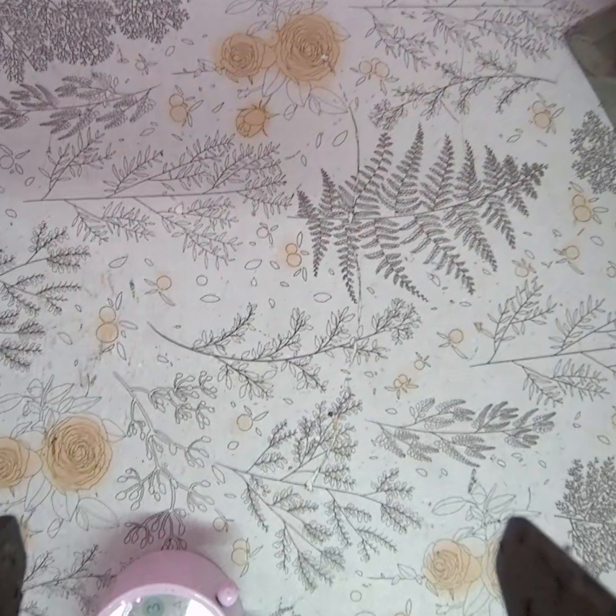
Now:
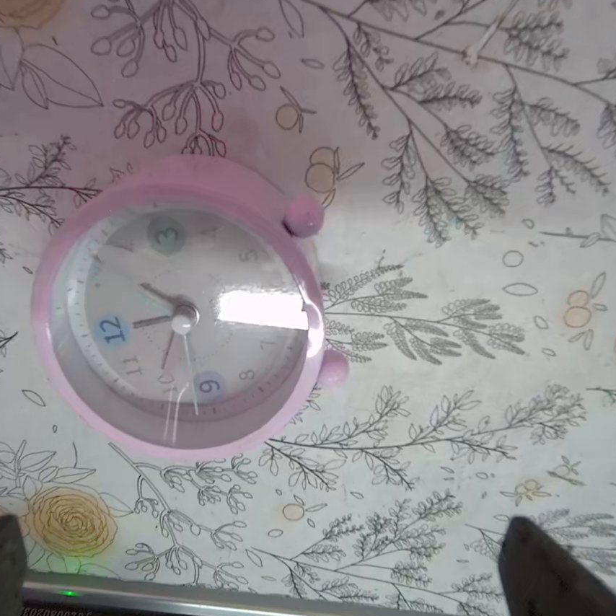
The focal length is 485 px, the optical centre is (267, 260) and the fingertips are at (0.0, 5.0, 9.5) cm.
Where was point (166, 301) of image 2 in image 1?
out of view
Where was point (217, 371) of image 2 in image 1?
out of view
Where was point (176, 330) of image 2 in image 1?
out of view
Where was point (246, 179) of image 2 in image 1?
[198, 564]
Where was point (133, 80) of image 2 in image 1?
[136, 511]
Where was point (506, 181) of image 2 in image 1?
[341, 549]
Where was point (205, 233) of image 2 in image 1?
[175, 605]
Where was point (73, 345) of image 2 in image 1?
out of view
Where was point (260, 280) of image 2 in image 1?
out of view
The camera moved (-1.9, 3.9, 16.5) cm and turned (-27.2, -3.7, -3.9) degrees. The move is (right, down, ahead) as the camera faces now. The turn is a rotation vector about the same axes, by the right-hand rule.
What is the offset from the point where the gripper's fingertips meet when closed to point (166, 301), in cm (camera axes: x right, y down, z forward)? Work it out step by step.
Match in image 1: out of view, so can't triangulate
Estimated depth ~ 14.6 cm
Right of the camera = (x - centre x) * depth / focal length = (166 - 267) * 14.6 / 485 = -3.0 cm
Down from the camera = (y - centre y) * depth / focal length = (301 - 260) * 14.6 / 485 = 1.2 cm
Offset = (right, down, depth) - fingertips = (-3.0, 1.2, 14.6) - (0.0, 5.0, 9.5) = (-3.0, -3.8, 5.1) cm
Is that point where the fingertips would close? no
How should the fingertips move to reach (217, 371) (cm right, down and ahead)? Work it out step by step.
Match in image 1: out of view, so can't triangulate
Estimated depth ~ 15.3 cm
Right of the camera ~ -1.6 cm
Down from the camera ~ 3.3 cm
Offset = (right, down, depth) - fingertips = (-1.6, 3.3, 15.3) - (0.0, 5.0, 9.5) = (-1.6, -1.7, 5.8) cm
Is that point where the fingertips would close? no
